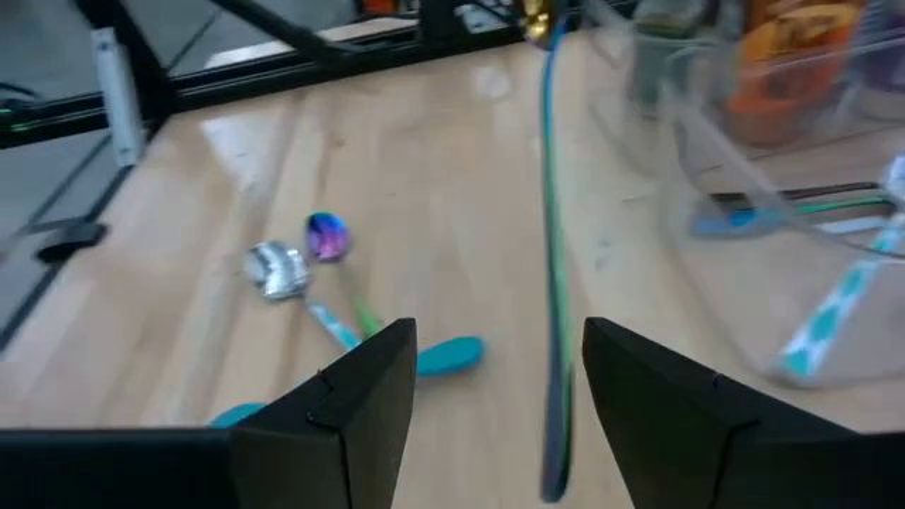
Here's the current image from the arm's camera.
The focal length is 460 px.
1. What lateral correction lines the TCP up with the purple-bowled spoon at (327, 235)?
Just about 0.11 meters left.
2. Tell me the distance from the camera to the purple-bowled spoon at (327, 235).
Somewhere near 0.34 meters.
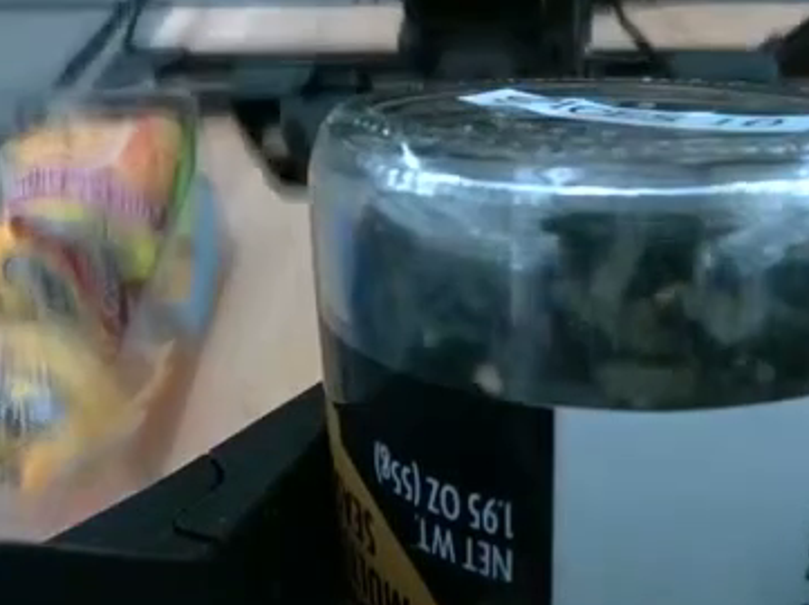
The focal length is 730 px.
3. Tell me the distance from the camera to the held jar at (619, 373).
Somewhere near 0.06 meters.
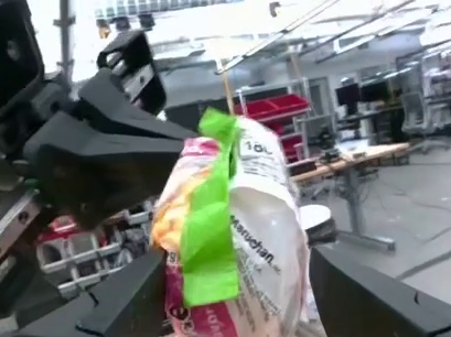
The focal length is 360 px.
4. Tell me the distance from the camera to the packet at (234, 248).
Somewhere near 0.10 meters.
